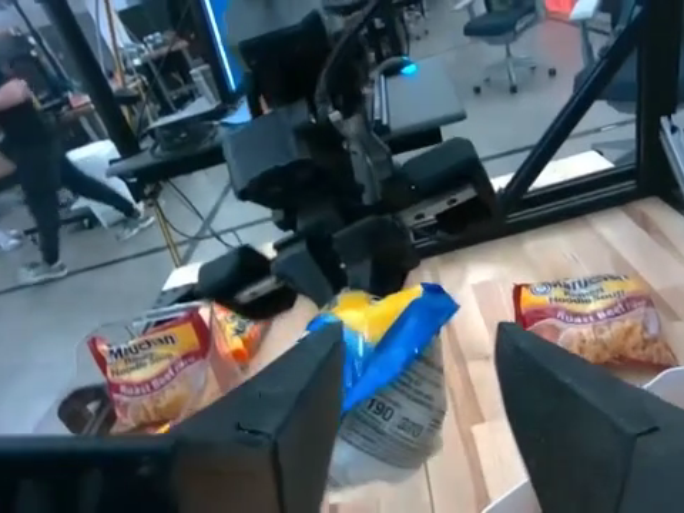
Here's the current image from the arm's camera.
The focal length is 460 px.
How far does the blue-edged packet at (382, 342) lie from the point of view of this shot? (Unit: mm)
Roughly 167 mm from the viewpoint.
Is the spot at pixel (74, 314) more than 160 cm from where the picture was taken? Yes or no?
yes
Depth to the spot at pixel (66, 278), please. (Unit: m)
Somewhere near 3.445 m.
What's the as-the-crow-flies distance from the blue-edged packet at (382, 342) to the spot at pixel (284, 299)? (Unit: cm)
It comes to 16.0 cm.
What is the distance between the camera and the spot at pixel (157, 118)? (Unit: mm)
1136 mm from the camera.
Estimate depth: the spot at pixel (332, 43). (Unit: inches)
The camera is 10.2 in from the spot at pixel (332, 43).
